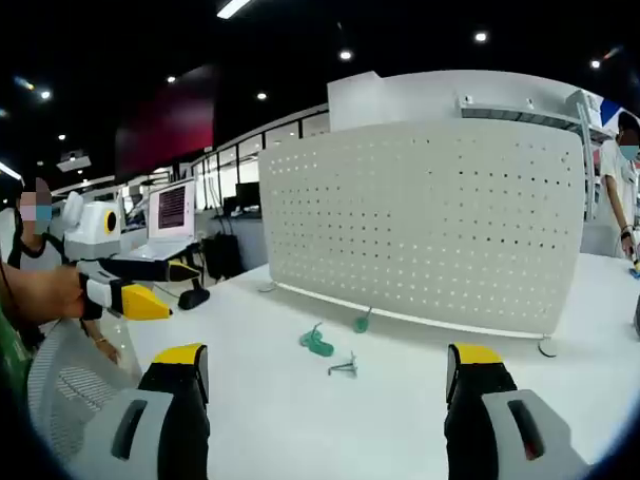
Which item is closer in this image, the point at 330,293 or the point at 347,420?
the point at 347,420

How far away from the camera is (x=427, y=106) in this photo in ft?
6.971

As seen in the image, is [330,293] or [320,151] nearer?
[320,151]

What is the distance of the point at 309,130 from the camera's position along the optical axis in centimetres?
374.5

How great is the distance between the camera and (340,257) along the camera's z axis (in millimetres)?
467

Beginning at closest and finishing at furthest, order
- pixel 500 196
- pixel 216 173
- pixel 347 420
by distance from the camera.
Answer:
pixel 347 420
pixel 500 196
pixel 216 173

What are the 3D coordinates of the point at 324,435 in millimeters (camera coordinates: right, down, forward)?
(2, 223, 183)

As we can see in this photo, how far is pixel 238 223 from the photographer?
8.080 feet

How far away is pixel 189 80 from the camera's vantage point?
1.760 feet

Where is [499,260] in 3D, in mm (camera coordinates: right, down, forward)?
(291, 31, 276)

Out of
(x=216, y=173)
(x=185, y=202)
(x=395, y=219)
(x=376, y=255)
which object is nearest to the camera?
(x=395, y=219)

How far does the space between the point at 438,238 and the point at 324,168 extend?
25.8cm

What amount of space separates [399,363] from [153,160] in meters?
0.926

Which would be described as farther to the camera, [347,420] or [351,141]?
[351,141]

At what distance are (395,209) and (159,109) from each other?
0.873 m

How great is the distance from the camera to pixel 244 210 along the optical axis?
2.791 metres

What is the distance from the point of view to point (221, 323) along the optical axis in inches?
16.96

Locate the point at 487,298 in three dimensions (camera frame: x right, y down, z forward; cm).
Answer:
(29.0, 10.0, 29.7)

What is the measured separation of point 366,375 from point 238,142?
18.634ft

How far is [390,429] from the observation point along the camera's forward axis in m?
0.177

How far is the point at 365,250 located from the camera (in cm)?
42.6

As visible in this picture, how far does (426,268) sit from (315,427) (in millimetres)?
308

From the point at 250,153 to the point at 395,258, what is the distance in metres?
5.115
